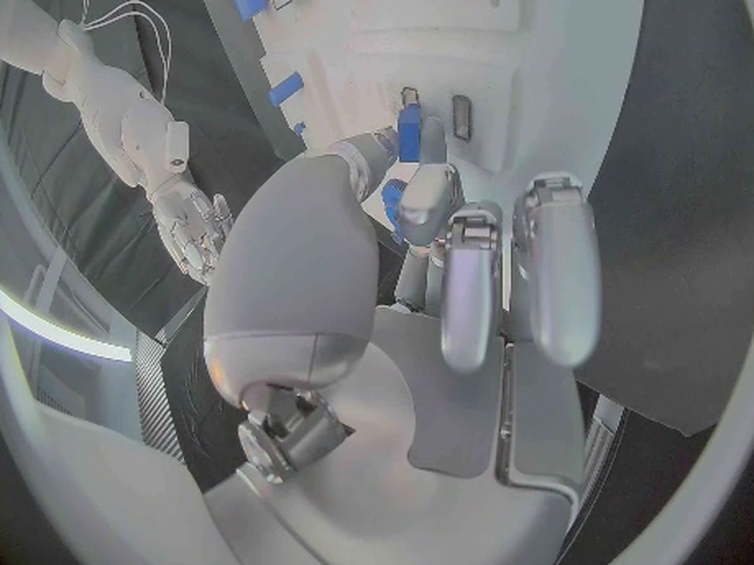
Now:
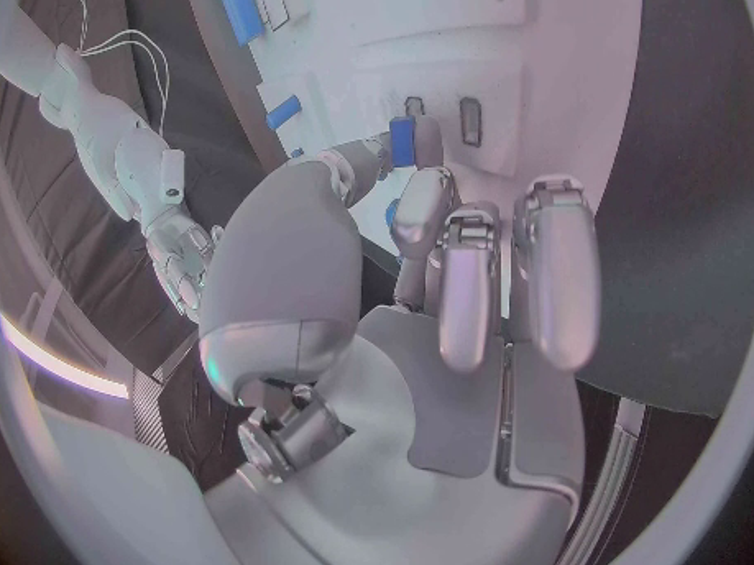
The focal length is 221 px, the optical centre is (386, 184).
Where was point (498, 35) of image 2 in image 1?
[493, 38]
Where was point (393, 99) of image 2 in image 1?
[391, 87]
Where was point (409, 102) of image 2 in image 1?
[406, 92]
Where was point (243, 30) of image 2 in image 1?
[247, 5]
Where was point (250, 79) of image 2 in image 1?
[254, 52]
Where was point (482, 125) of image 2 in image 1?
[472, 122]
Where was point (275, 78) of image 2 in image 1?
[278, 53]
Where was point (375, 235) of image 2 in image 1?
[372, 210]
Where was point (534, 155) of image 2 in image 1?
[522, 155]
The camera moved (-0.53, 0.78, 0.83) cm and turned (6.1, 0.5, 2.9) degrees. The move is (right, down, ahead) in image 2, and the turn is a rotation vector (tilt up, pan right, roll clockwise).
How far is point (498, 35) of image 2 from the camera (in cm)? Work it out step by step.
In image 1: (493, 38)
Lens distortion: too large to triangulate
Depth ≈ 8.9 cm
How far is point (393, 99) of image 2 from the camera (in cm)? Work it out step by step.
In image 1: (391, 87)
Lens distortion: too large to triangulate
Depth ≈ 14.6 cm
